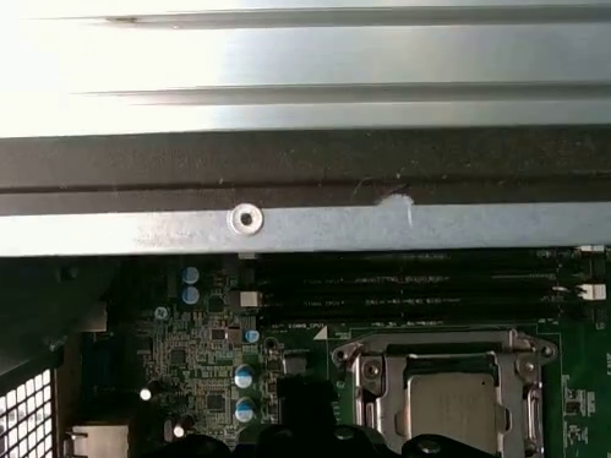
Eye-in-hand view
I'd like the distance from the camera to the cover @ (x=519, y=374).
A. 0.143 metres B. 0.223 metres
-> B
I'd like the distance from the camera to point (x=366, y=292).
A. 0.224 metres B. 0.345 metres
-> A
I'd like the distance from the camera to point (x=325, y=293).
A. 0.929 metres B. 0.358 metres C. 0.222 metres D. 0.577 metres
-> C
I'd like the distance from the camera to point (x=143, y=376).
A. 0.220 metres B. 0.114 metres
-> A
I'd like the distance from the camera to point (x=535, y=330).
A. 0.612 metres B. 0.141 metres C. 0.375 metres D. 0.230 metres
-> D
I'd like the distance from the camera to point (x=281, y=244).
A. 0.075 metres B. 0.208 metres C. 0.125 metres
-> A
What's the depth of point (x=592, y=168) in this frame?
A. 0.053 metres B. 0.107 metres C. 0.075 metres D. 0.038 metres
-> C
